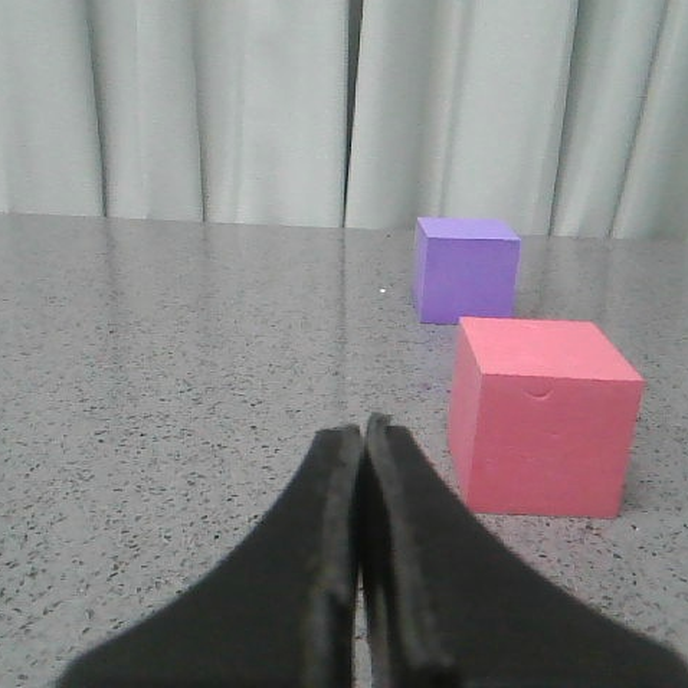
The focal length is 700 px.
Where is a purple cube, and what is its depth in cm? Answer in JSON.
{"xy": [467, 256], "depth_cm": 45.7}
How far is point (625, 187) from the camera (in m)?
0.73
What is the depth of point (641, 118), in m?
0.70
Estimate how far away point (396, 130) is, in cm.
69.6
